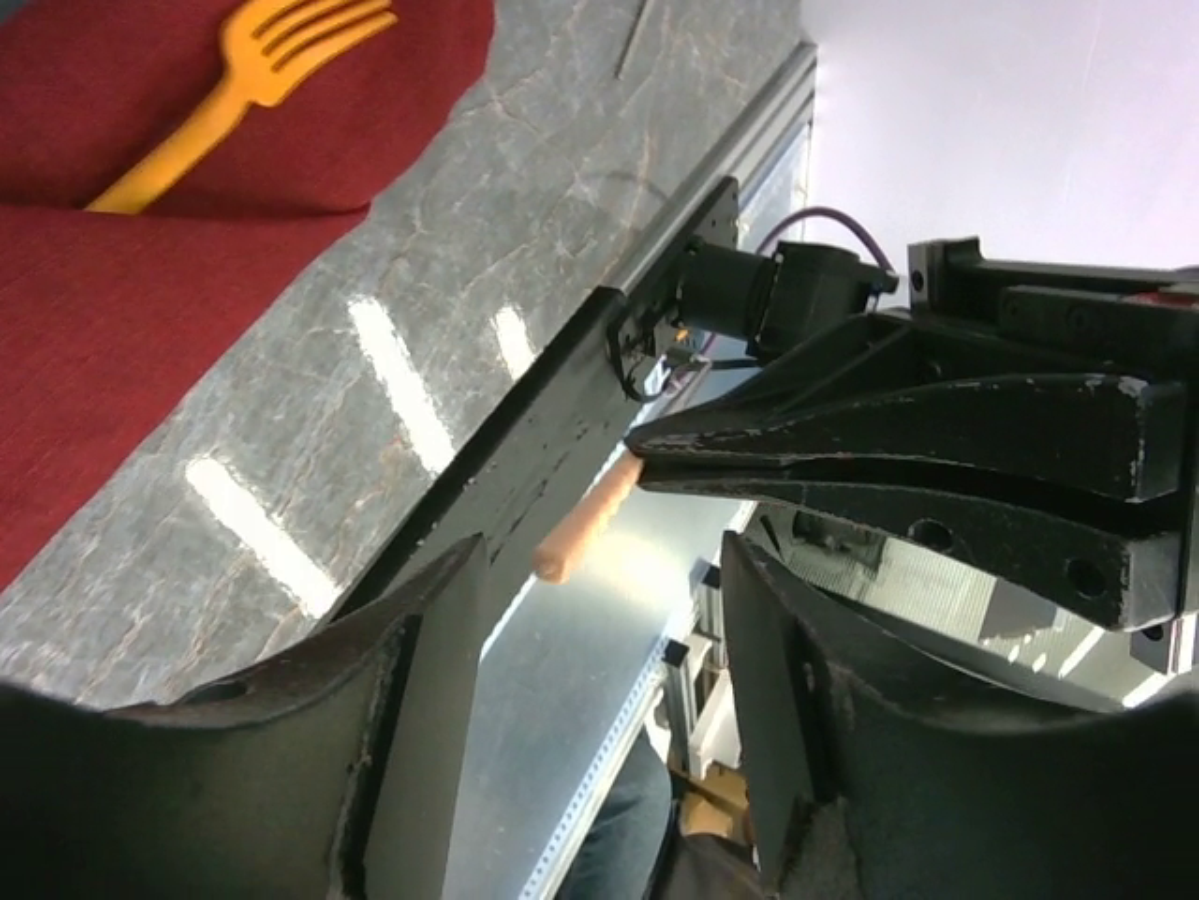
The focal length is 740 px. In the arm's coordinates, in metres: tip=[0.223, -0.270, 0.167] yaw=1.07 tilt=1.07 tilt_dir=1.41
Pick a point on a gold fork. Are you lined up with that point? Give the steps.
Gold fork: at (276, 42)
Spot straight below the gripper: (569, 531)
Error right in the picture ~ 0.049 m (measured in the arm's xy plane; from this camera angle, the point appears left of the landing spot)
Error up in the picture ~ 0.083 m
Picture right, in the arm's axes = (cos(yaw), sin(yaw)) = (cos(1.07), sin(1.07)) = (0.480, 0.877)
Picture up, in the arm's axes = (-sin(yaw), cos(yaw)) = (-0.877, 0.480)
Move = error right * picture right + error up * picture up = 0.049 * (0.480, 0.877) + 0.083 * (-0.877, 0.480) = (-0.049, 0.083) m
Goal = tip + move = (0.223, -0.270) + (-0.049, 0.083) = (0.174, -0.187) m
Distance to move = sqrt((-0.049)**2 + 0.083**2) = 0.096 m
Lined up (within 0.02 m)? 0.096 >= 0.02, so no
